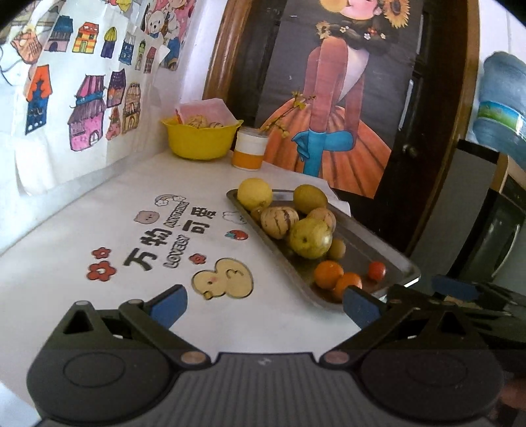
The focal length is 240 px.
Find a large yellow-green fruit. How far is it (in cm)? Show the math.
Position in the image: (311, 236)
Endpoints: (290, 231), (330, 244)
Span in pixels = √((330 − 290)² + (244 − 231)²) = 42 px
Physical span ≈ 5.1 cm
Depth = focal length × physical span ÷ span in pixels = 240 × 5.1 ÷ 42 = 29.1 cm
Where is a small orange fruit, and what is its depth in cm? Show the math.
Position in the image: (327, 272)
Endpoints: (318, 286), (336, 262)
Span in pixels = √((336 − 318)² + (286 − 262)²) = 30 px
Physical span ≈ 3.2 cm
Depth = focal length × physical span ÷ span in pixels = 240 × 3.2 ÷ 30 = 25.6 cm
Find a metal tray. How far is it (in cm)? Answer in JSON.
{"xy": [366, 248], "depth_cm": 35.9}
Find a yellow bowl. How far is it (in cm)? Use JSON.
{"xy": [192, 143], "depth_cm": 53.7}
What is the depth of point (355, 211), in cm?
106.7
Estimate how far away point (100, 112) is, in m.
0.275
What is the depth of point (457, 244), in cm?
62.9
